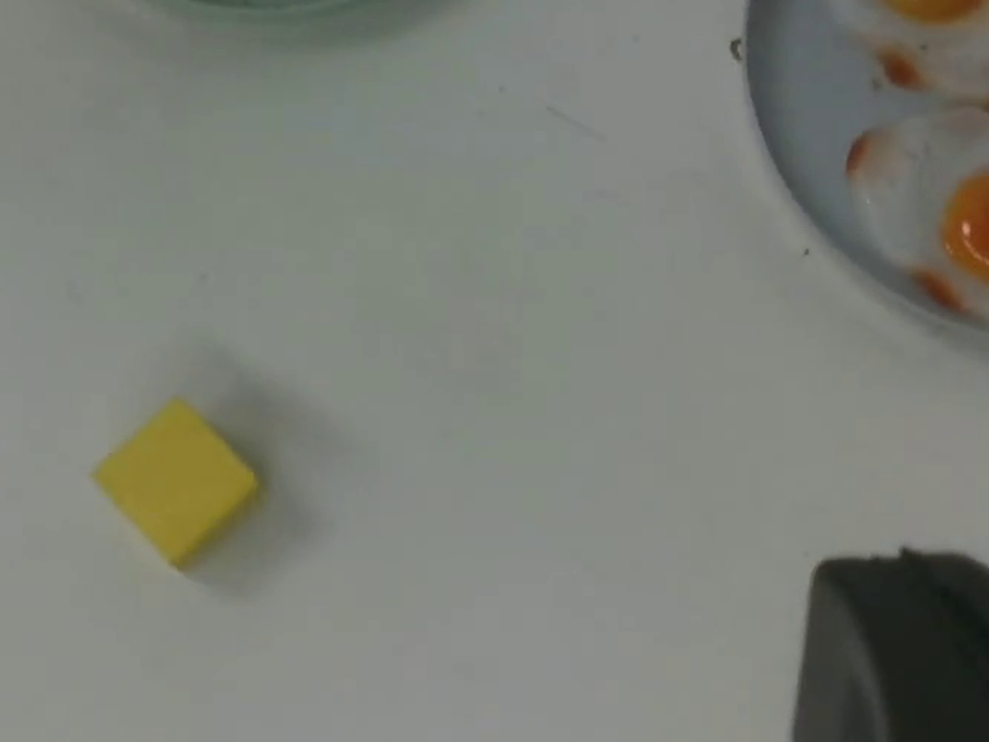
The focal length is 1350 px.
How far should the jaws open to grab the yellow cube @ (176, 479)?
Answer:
About 0.035 m.
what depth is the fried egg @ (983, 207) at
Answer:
About 0.444 m.
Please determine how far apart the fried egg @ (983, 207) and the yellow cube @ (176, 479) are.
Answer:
About 0.275 m.
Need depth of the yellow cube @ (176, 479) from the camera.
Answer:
About 0.389 m.
